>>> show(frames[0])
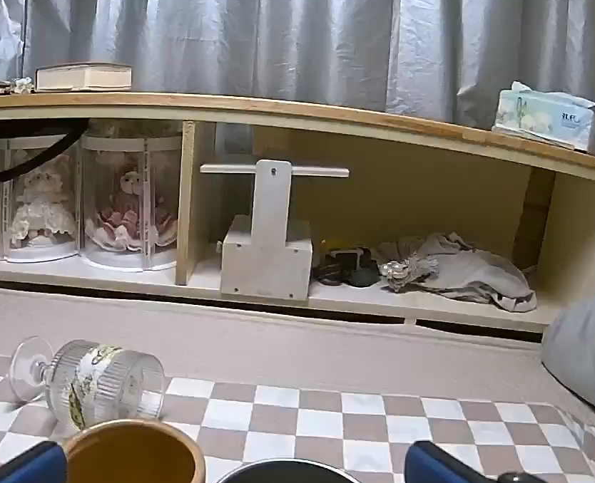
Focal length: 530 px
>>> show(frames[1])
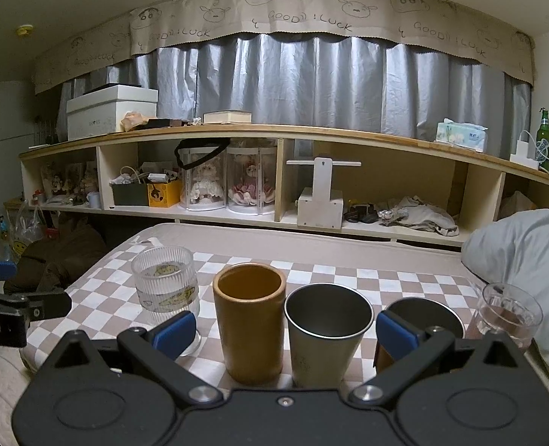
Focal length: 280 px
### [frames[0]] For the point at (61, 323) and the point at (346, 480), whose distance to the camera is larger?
The point at (61, 323).

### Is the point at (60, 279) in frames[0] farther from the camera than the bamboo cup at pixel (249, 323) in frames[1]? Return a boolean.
True

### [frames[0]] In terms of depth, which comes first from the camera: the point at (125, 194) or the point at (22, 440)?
The point at (22, 440).

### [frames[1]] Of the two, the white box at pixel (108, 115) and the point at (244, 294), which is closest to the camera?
The point at (244, 294).

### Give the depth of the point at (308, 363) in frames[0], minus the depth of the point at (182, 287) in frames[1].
0.369 m.

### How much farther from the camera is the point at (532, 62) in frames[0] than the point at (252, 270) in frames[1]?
0.728 m.

